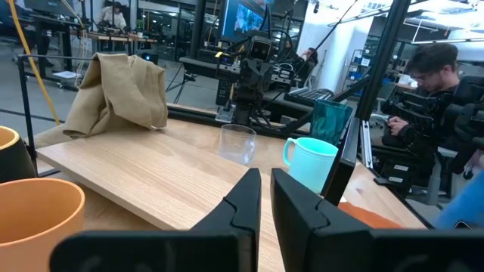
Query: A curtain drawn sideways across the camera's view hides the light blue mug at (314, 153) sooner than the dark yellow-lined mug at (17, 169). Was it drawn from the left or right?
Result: right
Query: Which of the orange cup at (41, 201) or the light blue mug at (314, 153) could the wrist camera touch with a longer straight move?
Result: the light blue mug
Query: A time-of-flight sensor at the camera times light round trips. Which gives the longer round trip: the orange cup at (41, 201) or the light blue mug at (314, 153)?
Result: the light blue mug
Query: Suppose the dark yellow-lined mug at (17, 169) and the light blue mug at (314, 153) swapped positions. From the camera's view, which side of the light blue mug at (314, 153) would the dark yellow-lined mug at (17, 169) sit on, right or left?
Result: right
